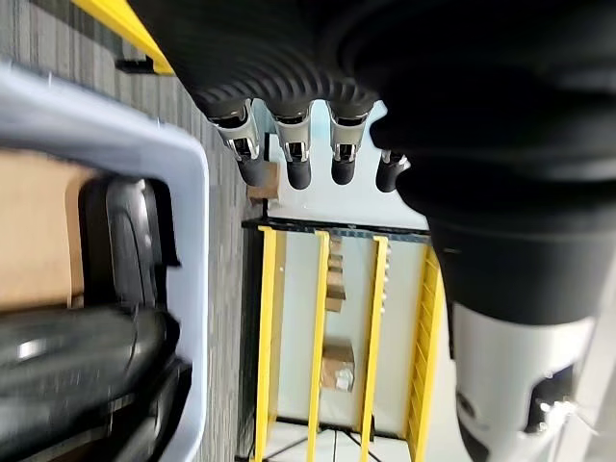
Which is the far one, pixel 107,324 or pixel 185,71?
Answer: pixel 107,324
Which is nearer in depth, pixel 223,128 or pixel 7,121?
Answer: pixel 223,128
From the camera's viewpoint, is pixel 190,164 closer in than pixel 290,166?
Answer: no
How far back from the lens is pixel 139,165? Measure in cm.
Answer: 39
